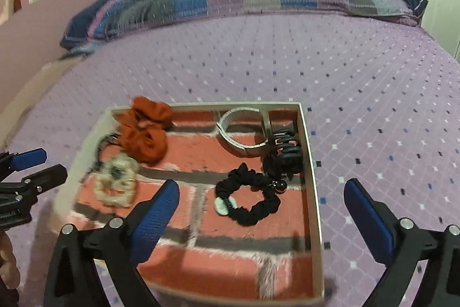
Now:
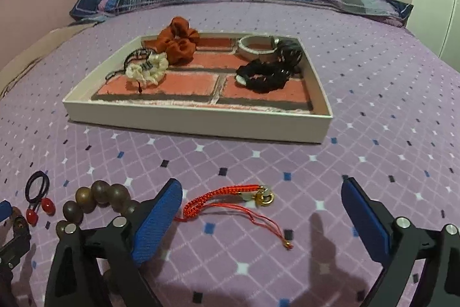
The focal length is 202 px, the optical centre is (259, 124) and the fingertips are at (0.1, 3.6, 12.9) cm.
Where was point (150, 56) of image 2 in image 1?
[116, 159]
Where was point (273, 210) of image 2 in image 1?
out of view
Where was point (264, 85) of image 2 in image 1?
[249, 217]
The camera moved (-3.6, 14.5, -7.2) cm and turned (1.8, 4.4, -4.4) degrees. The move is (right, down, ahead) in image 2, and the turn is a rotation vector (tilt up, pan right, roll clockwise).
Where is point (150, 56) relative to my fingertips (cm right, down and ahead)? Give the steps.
Same point in image 1: (116, 159)
Lens distortion: too large to triangulate
Depth by eye ≈ 27.0 cm
Right of the camera ≈ -17.2 cm
Down from the camera ≈ -10.7 cm
Offset = (right, down, depth) − fingertips = (-17.2, -10.7, 27.0) − (0.1, 3.6, 12.9) = (-17.3, -14.3, 14.1) cm
Between the fingers? no
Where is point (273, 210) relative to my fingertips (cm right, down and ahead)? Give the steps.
Same point in image 1: out of view, so can't triangulate
Depth by eye ≈ 13.6 cm
Right of the camera ≈ 1.0 cm
Down from the camera ≈ 6.2 cm
Offset = (right, down, depth) − fingertips = (1.0, 6.2, 13.6) − (0.1, 3.6, 12.9) = (0.9, 2.6, 0.7) cm
Between the fingers? no
